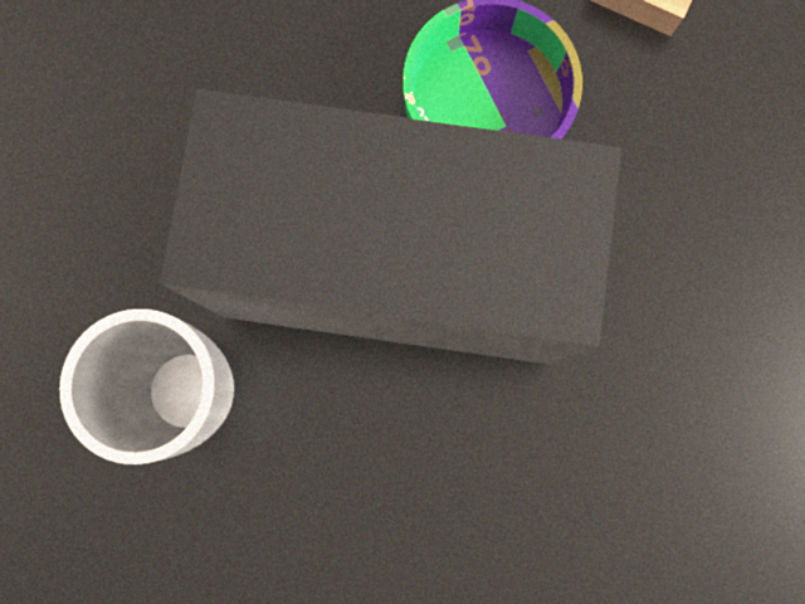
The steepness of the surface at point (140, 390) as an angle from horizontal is 76 degrees.
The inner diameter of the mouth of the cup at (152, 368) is 40 mm.
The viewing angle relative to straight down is 8 degrees.
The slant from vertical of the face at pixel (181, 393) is 90 degrees.
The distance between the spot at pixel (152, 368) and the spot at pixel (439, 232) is 131 mm.
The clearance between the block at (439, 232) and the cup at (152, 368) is 7 mm.
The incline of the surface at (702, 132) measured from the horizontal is 0 degrees.
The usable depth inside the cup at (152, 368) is 58 mm.
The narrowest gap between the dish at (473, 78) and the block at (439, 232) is 8 mm.
